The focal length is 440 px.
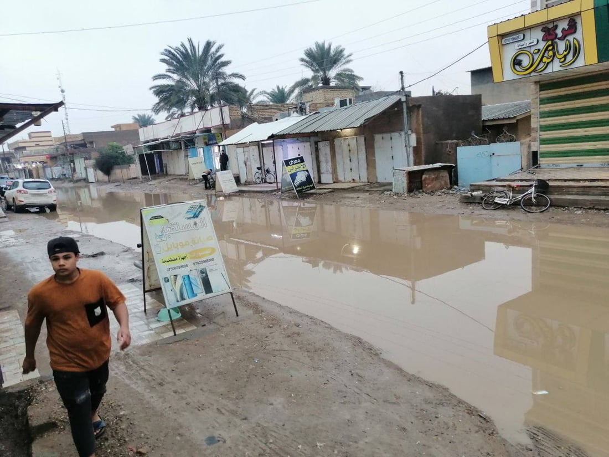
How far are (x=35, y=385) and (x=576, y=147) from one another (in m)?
15.3

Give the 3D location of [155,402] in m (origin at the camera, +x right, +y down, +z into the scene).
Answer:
(-1.37, 1.60, 4.06)

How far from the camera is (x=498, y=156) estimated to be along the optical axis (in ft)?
50.8

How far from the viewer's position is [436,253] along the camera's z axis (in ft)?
29.1

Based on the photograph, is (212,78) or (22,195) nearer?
(22,195)

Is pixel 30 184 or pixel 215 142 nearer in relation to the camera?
pixel 30 184

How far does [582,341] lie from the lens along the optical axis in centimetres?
483

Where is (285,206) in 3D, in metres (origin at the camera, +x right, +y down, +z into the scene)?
(-0.73, -0.85, 17.36)

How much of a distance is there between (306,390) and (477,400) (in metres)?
1.53

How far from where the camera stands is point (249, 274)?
28.3ft

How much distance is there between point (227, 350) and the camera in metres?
5.06

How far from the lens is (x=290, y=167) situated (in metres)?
18.7

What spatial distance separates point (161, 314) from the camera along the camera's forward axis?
20.3ft

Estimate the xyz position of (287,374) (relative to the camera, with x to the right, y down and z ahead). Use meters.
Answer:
(-0.18, 1.47, 4.45)

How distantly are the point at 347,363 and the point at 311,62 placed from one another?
33228mm

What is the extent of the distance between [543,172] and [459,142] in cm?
524

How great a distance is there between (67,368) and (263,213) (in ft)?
43.7

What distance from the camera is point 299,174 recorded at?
755 inches

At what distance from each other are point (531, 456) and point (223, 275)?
4.12 m

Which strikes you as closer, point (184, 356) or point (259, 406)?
point (259, 406)

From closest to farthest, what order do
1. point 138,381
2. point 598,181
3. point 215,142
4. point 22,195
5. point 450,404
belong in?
1. point 450,404
2. point 138,381
3. point 598,181
4. point 22,195
5. point 215,142

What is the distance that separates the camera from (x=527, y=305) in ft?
19.4

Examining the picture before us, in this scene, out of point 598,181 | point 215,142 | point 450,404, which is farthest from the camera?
point 215,142
